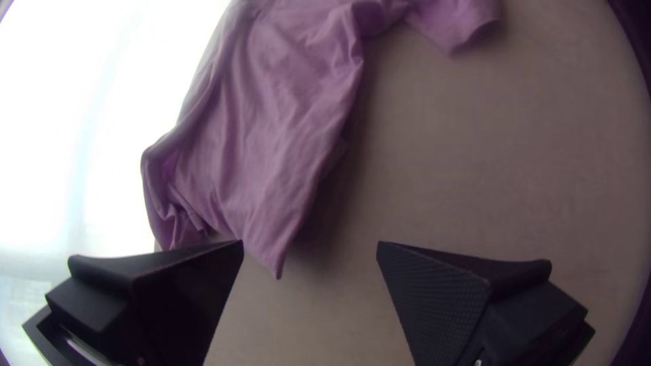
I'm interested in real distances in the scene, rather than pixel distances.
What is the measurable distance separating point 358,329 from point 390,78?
192 millimetres

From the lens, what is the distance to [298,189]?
0.536 ft

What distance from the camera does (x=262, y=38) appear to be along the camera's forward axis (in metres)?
0.25

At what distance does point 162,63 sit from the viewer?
380 millimetres

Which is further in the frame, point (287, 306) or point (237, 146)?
point (237, 146)

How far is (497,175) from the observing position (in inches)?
4.48

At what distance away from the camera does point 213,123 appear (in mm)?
267

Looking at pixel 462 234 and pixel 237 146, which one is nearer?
pixel 462 234

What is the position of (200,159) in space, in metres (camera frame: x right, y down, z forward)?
(-0.137, -0.035, 0.271)

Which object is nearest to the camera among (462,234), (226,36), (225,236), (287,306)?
(462,234)

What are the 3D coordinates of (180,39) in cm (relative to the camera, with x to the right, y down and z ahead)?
(-29.0, -33.5, 39.2)

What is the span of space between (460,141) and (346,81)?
100mm

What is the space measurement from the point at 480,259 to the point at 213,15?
54.1cm

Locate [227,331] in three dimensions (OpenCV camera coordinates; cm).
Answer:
(-9.2, 16.3, 21.6)

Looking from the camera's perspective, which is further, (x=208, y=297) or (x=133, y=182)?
(x=133, y=182)

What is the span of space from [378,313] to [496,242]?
0.306 feet

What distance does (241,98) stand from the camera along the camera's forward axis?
0.805 feet

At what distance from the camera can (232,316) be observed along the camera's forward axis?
213 mm

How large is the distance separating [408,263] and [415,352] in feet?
0.12

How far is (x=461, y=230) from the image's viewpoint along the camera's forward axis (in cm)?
12.3

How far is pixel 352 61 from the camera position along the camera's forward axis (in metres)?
0.18

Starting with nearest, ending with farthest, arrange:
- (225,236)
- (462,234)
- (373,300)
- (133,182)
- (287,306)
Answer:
(462,234), (373,300), (287,306), (225,236), (133,182)

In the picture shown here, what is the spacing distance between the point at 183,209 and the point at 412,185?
0.25 metres
